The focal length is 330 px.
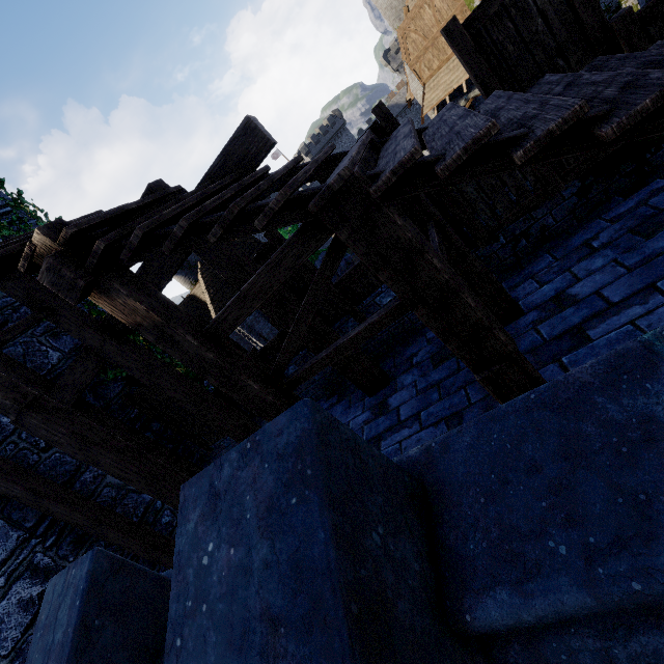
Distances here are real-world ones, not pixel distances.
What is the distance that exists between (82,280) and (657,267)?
490 cm

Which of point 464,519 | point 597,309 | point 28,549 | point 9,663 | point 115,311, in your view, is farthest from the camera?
point 28,549

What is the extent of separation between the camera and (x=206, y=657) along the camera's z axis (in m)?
1.54

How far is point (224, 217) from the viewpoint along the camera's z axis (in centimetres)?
217

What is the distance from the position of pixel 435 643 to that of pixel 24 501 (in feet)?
21.4

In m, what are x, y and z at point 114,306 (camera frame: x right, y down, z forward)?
(-1.89, -0.22, 2.88)

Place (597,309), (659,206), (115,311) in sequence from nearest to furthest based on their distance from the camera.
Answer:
(115,311) → (597,309) → (659,206)

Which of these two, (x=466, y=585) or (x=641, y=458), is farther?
(x=466, y=585)

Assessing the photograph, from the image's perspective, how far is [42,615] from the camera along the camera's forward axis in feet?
11.2

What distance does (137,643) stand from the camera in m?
2.92

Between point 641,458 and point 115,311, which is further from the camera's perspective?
point 115,311

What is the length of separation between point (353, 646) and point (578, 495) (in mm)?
1096

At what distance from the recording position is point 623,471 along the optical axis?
53.9 inches

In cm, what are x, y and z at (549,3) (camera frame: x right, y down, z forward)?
(206, -311, 315)

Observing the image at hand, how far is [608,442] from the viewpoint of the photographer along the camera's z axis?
1473 millimetres

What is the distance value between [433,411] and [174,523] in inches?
234

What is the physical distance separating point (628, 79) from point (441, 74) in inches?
866

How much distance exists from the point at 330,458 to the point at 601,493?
3.74ft

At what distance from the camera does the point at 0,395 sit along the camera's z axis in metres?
3.80

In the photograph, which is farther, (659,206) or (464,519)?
(659,206)

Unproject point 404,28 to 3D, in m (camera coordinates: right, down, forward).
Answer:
(3.94, -16.58, 18.14)

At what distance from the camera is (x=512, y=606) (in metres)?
1.36

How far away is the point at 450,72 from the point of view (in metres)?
18.2
